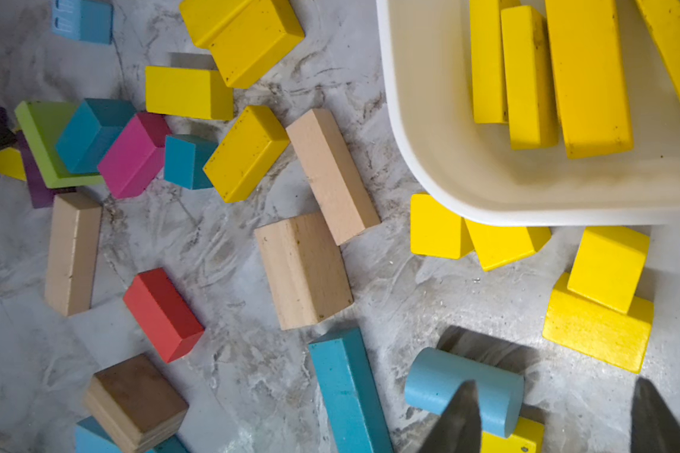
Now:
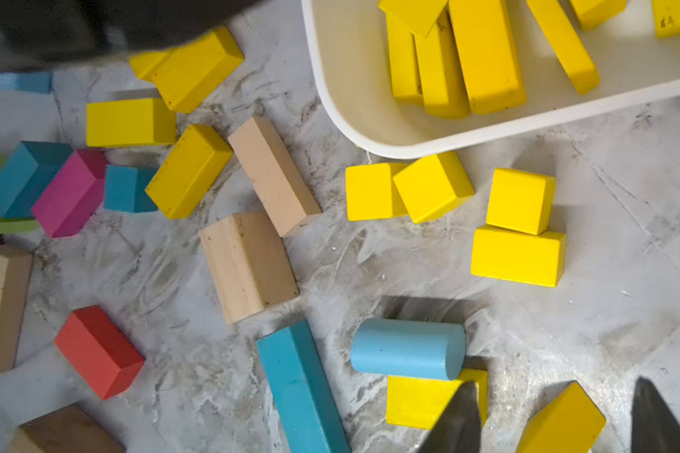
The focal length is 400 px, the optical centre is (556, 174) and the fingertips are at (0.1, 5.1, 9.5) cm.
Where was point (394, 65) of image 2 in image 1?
[477, 84]
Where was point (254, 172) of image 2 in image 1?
[312, 171]
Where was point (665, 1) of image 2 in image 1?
out of view
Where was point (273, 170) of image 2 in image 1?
[332, 171]
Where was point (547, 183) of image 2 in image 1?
[642, 254]
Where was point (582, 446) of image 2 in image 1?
out of view
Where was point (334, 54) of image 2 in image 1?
[408, 75]
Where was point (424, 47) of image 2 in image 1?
[514, 69]
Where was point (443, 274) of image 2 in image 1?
[505, 315]
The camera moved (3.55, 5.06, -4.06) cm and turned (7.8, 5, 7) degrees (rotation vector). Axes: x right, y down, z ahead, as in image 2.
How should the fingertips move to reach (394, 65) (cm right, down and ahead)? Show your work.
Same point in image 1: (477, 84)
Lens distortion: small
With the camera's turn undone = (477, 84) rotated by (-7.8, -5, -7) degrees = (435, 151)
Parallax in y = 151 − 65 = 86 px
Pixels from centre = 151 − 174 = -23 px
Depth = (focal length × move down − pixels from centre × move ahead) / parallax = (400 × 5.06 − (-23) × (-4.06)) / 86 = (2024 − 93.38) / 86 = 1930.62 / 86 = 22.4 cm
Right of the camera ≈ -9.1 cm
Down from the camera ≈ -5.7 cm
From the fingertips = (right, down, depth) − fingertips = (-9.1, -5.7, 22.4) − (0.1, 5.1, 9.5) = (-9.2, -10.8, 12.9) cm
Is that point where the fingertips would close? no
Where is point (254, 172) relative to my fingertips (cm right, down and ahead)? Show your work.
Same point in image 1: (312, 171)
Lens distortion: small
With the camera's turn undone = (312, 171) rotated by (-7.8, -5, -7) degrees = (262, 262)
Parallax in y = 262 − 172 = 90 px
Pixels from centre = 262 − 174 = 88 px
Depth = (focal length × move down − pixels from centre × move ahead) / parallax = (400 × 5.06 − 88 × (-4.06)) / 90 = (2024 − (-357.28)) / 90 = 2381.28 / 90 = 26.5 cm
Right of the camera = (x − centre x) × depth / focal length = (254 − 556) × 26.5 / 400 = -20.0 cm
Down from the camera = (y − centre y) × depth / focal length = (172 − 174) × 26.5 / 400 = -0.1 cm
From the fingertips = (right, down, depth) − fingertips = (-20.0, -0.1, 26.5) − (0.1, 5.1, 9.5) = (-20.1, -5.2, 17.0) cm
Is that point where the fingertips would close? no
